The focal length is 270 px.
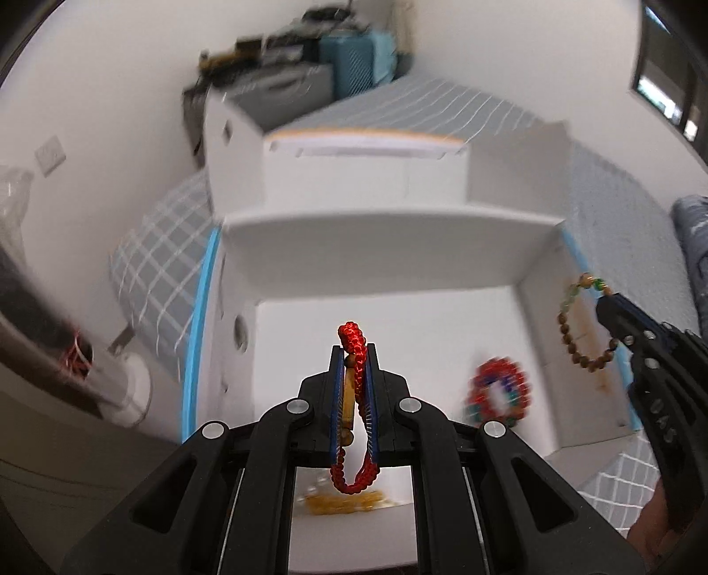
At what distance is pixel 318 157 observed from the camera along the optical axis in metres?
0.382

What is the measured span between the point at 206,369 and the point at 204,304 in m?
0.042

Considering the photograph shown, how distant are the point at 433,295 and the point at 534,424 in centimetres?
19.4

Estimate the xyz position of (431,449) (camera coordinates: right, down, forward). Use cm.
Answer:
(1.9, 3.8, 5.5)

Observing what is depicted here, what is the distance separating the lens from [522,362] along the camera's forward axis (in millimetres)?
261

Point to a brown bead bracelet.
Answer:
(584, 336)

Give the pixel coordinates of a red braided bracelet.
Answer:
(354, 341)

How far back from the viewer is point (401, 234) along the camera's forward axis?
224mm

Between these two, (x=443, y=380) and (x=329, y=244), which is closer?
(x=329, y=244)

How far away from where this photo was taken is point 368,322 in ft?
0.929

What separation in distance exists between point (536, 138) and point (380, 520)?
0.428m

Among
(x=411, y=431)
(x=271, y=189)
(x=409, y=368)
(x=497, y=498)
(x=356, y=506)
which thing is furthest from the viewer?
(x=271, y=189)

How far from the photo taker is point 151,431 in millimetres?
632

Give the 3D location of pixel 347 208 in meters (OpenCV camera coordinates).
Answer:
(-0.003, -0.063, 0.203)

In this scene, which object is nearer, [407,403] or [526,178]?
[407,403]

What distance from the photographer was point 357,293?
29.5 centimetres

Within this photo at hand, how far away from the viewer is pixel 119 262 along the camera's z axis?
13.35 inches

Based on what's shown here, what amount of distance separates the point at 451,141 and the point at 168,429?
106.9cm

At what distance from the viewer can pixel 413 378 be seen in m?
0.253

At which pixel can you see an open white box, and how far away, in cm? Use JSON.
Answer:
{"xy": [390, 266], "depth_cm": 26.0}
